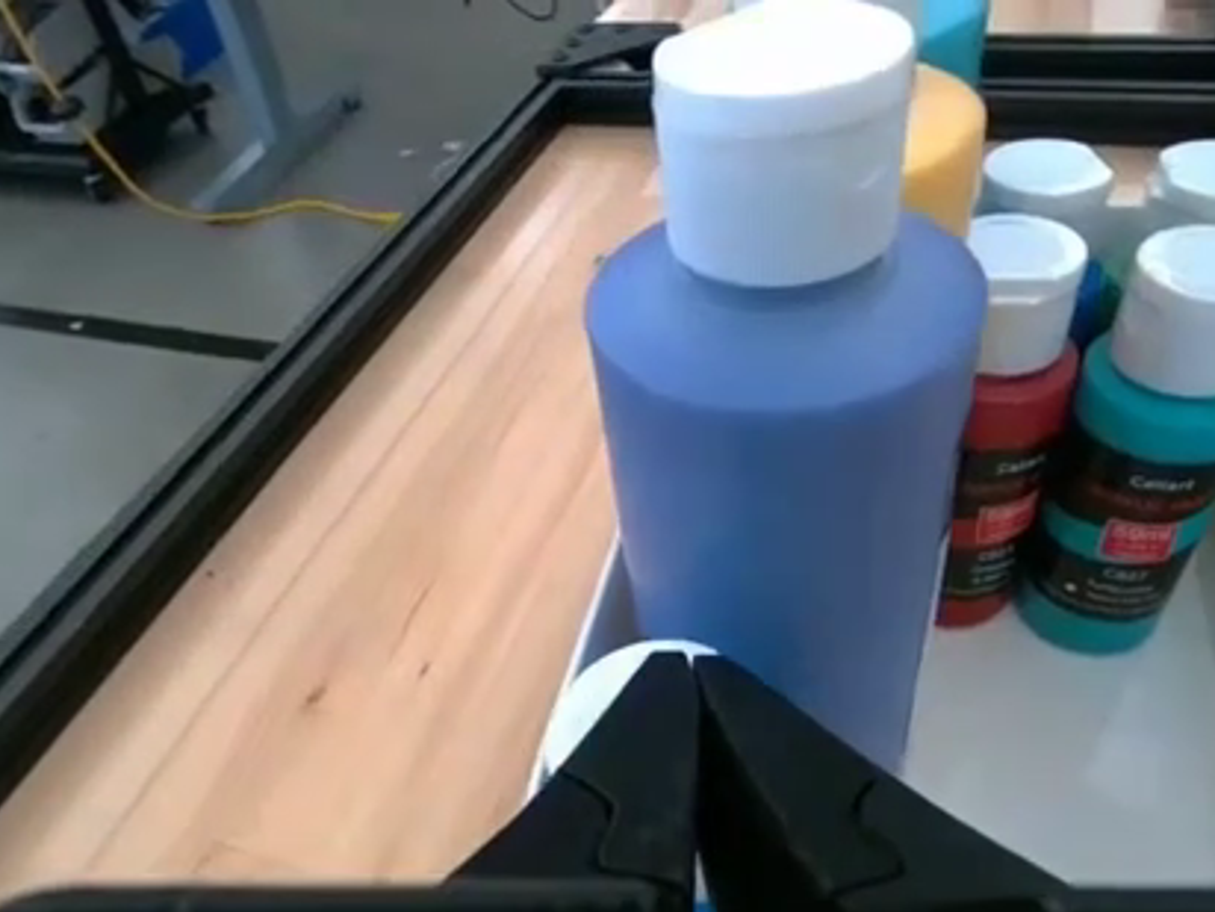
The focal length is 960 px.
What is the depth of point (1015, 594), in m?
0.244
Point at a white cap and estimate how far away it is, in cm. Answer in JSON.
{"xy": [1210, 281], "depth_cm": 17.0}
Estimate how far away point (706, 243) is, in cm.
10.5
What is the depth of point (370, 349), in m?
0.360
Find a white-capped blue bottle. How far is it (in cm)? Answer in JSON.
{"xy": [785, 308], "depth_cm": 10.7}
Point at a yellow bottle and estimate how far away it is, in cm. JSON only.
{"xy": [948, 107], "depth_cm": 14.6}
